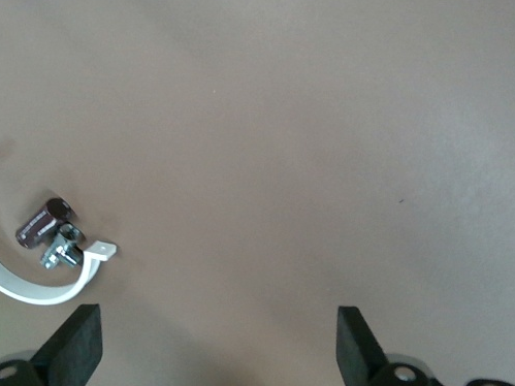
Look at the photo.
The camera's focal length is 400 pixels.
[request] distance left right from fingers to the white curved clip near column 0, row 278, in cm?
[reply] Left by 28.0 cm.
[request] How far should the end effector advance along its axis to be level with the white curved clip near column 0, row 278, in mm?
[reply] Approximately 302 mm.
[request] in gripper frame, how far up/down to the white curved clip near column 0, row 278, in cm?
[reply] Down by 8.5 cm.
